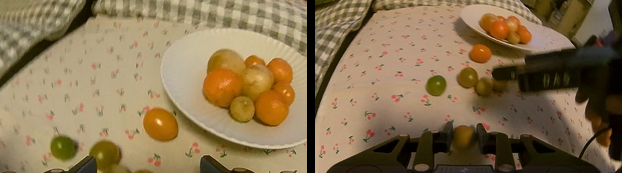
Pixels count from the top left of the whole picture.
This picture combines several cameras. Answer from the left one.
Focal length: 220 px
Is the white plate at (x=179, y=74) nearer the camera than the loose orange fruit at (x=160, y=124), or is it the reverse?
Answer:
the loose orange fruit
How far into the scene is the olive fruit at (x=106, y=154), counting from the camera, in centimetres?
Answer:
around 19.8 centimetres
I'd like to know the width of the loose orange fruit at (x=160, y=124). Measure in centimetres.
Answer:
around 3.7 centimetres
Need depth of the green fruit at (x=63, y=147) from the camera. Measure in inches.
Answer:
around 8.2 inches
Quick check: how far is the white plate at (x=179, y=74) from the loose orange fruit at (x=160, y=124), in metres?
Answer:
around 0.069 metres
